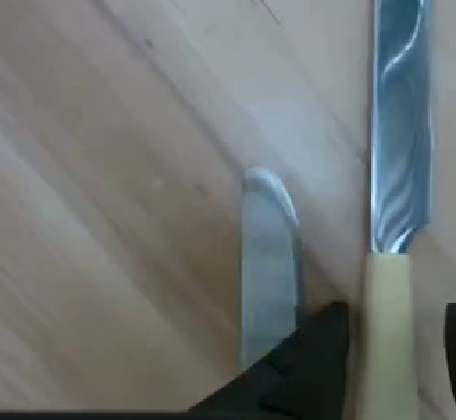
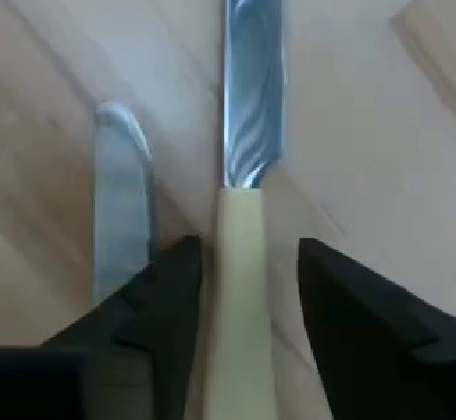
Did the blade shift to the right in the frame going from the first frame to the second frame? no
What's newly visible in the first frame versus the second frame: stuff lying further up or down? up
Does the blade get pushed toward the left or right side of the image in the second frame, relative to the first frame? left
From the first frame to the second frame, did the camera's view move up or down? down
